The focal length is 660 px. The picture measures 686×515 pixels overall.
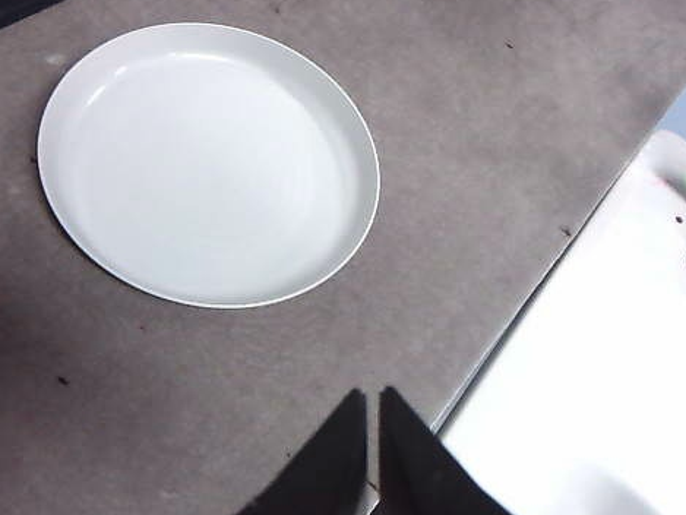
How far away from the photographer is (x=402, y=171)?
43.4cm

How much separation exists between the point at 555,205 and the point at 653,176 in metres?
0.11

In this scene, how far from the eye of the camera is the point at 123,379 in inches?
13.04

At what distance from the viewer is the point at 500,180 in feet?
1.49

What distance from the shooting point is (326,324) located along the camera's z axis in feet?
1.23

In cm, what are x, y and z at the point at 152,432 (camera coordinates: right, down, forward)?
(-9.1, 8.4, 32.5)

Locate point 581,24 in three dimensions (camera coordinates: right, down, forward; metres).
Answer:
(0.202, -0.198, 0.554)

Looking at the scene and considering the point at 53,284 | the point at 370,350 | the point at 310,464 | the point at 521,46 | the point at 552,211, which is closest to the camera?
the point at 310,464

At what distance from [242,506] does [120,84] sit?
0.24m

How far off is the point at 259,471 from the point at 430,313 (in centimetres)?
13.4

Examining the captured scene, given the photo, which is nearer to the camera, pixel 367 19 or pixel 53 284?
pixel 53 284

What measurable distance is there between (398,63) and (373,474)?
0.28 m

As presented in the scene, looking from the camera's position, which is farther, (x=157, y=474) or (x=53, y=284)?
(x=53, y=284)

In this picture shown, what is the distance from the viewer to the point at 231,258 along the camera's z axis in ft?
1.22

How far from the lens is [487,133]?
471mm

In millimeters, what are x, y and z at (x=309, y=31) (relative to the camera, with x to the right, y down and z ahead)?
(-23, -158, 463)

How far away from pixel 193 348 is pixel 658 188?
37.5cm

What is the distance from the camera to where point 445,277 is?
408 millimetres

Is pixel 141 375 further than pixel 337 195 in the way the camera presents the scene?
No

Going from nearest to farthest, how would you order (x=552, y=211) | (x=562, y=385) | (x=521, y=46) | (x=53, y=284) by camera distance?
(x=53, y=284), (x=562, y=385), (x=552, y=211), (x=521, y=46)

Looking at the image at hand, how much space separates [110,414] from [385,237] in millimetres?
183

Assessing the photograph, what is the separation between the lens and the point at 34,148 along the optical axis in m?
0.37

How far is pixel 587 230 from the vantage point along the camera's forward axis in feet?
1.52
